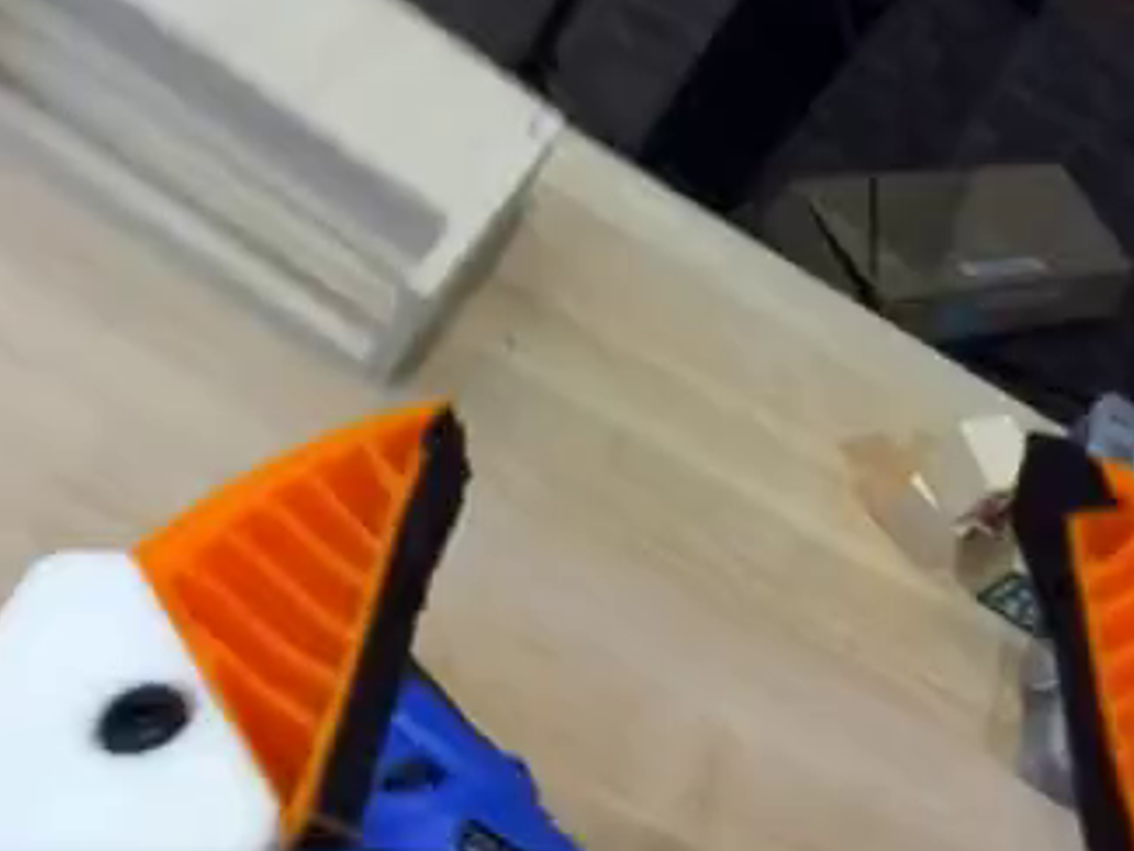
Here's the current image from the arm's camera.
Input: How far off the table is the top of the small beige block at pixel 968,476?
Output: 5.9 cm
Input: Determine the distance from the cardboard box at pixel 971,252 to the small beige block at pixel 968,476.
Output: 154.7 cm
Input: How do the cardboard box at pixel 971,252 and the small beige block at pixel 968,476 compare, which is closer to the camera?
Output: the small beige block
